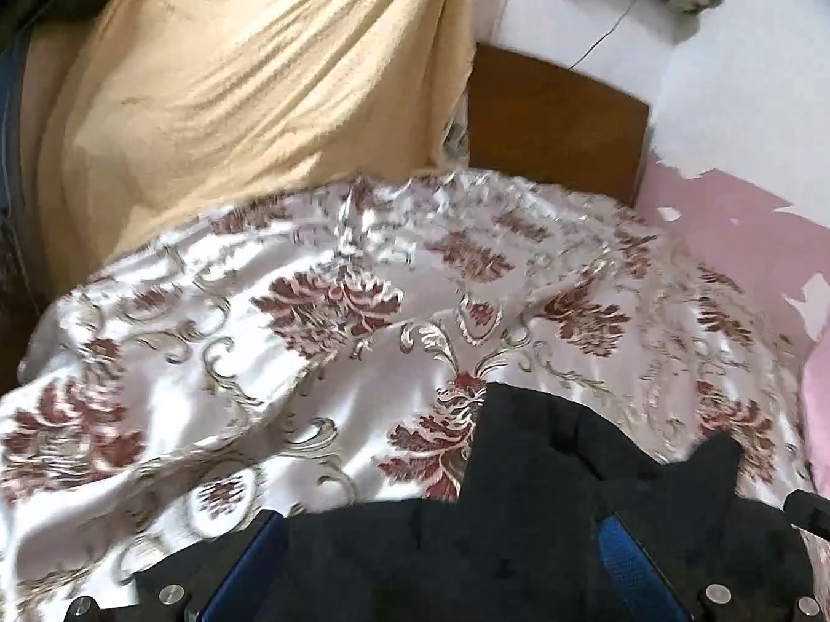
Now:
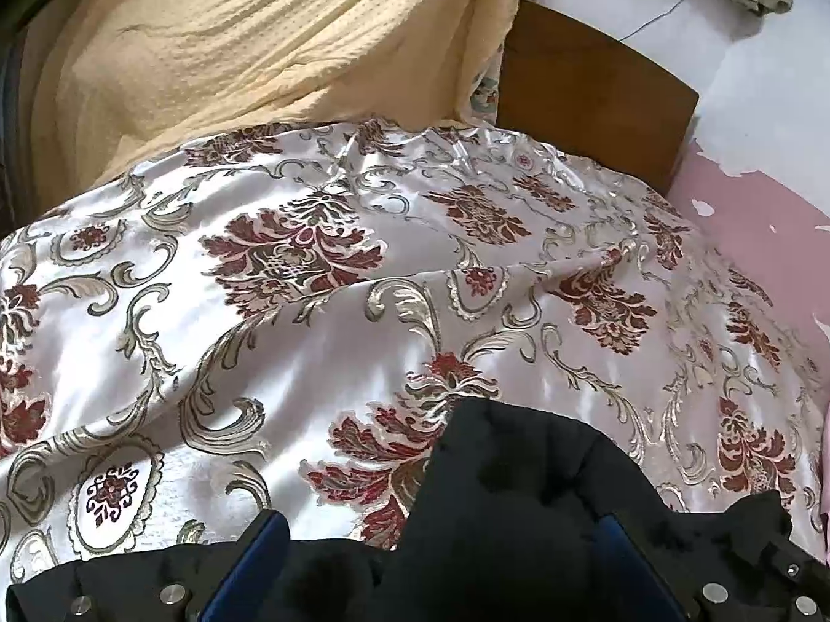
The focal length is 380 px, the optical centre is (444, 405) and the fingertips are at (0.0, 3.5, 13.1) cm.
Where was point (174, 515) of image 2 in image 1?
[280, 503]
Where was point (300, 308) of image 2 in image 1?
[353, 348]
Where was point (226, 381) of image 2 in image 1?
[303, 406]
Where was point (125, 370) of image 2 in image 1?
[213, 404]
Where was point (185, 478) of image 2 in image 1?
[284, 477]
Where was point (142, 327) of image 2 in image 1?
[219, 371]
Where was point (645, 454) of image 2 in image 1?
[630, 430]
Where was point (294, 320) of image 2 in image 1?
[350, 357]
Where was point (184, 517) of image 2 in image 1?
[286, 504]
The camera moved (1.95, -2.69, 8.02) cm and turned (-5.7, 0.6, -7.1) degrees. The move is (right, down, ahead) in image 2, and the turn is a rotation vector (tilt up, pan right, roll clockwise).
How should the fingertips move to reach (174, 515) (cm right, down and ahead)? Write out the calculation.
Same point in image 1: (280, 503)
Lens distortion: too large to triangulate
Depth by eye: about 14.6 cm
Right of the camera: about -13.3 cm
Down from the camera: about 5.4 cm
Offset = (right, down, depth) - fingertips = (-13.3, 5.4, 14.6) - (0.0, 3.5, 13.1) = (-13.3, 1.9, 1.5) cm
Between the fingers? no
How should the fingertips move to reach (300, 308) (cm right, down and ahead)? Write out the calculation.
Same point in image 1: (353, 348)
Lens distortion: too large to triangulate
Depth by eye: about 22.4 cm
Right of the camera: about -9.2 cm
Down from the camera: about -6.2 cm
Offset = (right, down, depth) - fingertips = (-9.2, -6.2, 22.4) - (0.0, 3.5, 13.1) = (-9.2, -9.7, 9.3) cm
Between the fingers? no
